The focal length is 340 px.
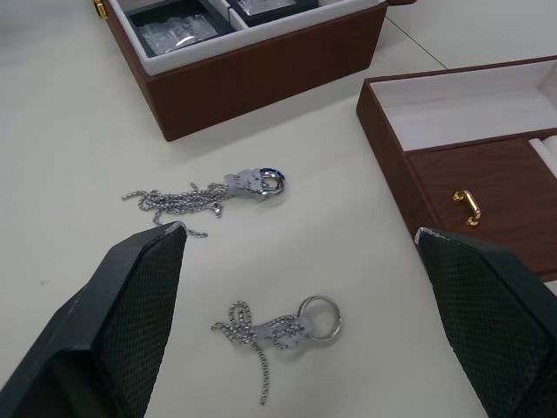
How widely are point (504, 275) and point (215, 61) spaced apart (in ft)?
0.598

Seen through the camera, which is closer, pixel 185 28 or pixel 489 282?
pixel 489 282

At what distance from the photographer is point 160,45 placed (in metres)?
0.268

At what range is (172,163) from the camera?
21.9 cm

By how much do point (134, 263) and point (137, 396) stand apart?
27 mm

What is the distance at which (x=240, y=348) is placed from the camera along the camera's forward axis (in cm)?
16.3

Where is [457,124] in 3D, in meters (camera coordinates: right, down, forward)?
(0.127, -0.060, 0.241)

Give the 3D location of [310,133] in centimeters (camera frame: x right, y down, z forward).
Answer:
(2.2, -5.2, 23.4)

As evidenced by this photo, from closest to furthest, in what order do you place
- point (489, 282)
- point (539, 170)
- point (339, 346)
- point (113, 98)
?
point (489, 282) < point (339, 346) < point (539, 170) < point (113, 98)

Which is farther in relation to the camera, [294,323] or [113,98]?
[113,98]

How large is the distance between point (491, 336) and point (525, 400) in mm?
12

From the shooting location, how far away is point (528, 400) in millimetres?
61

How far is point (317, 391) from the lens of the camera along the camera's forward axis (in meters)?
0.155

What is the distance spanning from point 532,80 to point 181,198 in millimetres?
265

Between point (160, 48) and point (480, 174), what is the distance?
0.805ft

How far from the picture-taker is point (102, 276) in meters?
0.067

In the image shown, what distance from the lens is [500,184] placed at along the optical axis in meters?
0.183

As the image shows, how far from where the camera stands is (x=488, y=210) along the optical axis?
0.570 ft

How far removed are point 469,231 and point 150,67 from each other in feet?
0.613

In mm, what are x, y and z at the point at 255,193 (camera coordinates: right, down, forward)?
(-14, -9, 202)

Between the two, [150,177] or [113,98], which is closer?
[150,177]

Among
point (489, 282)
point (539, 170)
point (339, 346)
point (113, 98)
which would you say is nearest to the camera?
point (489, 282)

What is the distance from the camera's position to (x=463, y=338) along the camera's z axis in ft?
0.261
